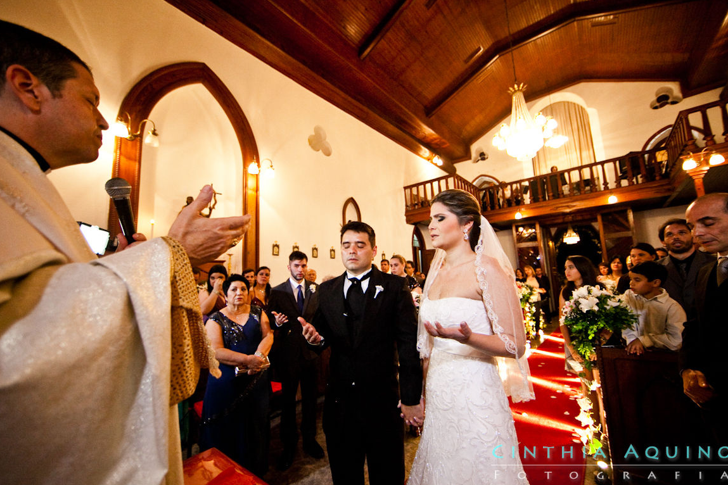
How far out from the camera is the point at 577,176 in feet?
38.3

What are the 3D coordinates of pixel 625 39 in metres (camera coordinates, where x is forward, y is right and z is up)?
(9.67, 8.40, 6.53)

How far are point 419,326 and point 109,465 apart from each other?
76.0 inches

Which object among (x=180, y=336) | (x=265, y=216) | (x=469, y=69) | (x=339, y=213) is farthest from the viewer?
(x=469, y=69)

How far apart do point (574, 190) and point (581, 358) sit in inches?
377

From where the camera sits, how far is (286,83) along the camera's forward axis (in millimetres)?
7021

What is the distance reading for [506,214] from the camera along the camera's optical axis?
11.0 m

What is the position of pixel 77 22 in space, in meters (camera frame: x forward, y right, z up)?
(3.92, -3.70, 2.85)

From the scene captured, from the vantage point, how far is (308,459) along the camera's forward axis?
3.02m

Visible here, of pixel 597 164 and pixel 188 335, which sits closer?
pixel 188 335

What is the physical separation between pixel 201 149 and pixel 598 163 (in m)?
11.1

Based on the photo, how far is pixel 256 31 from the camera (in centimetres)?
621

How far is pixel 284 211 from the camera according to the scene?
669 cm

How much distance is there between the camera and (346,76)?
8.26 meters

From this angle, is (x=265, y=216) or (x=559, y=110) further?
(x=559, y=110)

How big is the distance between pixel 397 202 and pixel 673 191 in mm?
7567

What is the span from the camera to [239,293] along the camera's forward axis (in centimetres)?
276

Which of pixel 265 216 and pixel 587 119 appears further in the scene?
pixel 587 119

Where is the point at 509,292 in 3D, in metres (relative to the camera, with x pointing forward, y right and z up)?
(1.68, 0.80, -0.27)

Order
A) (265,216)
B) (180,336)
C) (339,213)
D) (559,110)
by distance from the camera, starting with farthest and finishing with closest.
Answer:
(559,110)
(339,213)
(265,216)
(180,336)

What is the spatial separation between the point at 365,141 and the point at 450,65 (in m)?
3.86

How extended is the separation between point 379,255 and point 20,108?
346 inches

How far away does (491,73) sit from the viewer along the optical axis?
10978 millimetres
